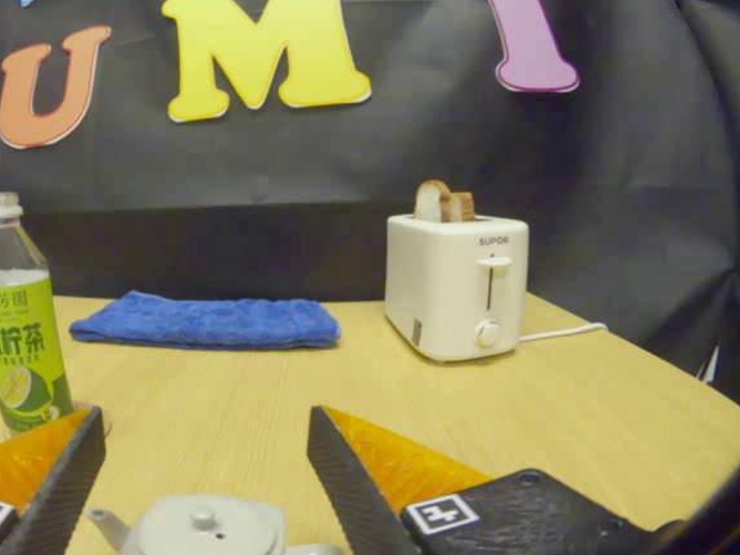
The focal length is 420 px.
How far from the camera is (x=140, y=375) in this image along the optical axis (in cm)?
36.2

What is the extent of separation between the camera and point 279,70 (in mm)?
591

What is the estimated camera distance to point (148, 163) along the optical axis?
602mm

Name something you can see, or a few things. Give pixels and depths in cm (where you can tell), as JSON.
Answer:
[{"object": "folded blue cloth", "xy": [208, 323], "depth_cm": 48.9}, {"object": "white toaster", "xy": [454, 283], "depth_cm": 42.0}, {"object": "wooden tabletop", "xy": [607, 404]}, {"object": "small grey teapot", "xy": [208, 554]}, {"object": "bottle", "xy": [16, 323], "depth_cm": 17.6}]

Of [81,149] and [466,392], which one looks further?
[81,149]

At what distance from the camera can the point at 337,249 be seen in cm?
64.7

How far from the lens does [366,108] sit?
60.0cm

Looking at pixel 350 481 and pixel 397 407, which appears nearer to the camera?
pixel 350 481

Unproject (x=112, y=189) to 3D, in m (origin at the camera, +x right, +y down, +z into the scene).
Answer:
(-0.449, -0.177, 0.603)

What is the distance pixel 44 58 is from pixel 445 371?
100.9 centimetres

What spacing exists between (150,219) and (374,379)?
487 mm

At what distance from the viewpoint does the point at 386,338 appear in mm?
528

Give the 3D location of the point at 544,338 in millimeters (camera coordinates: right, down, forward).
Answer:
(239, 93, 504)

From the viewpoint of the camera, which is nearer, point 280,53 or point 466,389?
point 466,389

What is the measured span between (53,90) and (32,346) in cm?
75.4

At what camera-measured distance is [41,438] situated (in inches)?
3.50

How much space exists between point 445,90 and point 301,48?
0.826 ft

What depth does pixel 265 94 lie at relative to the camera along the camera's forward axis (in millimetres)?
596
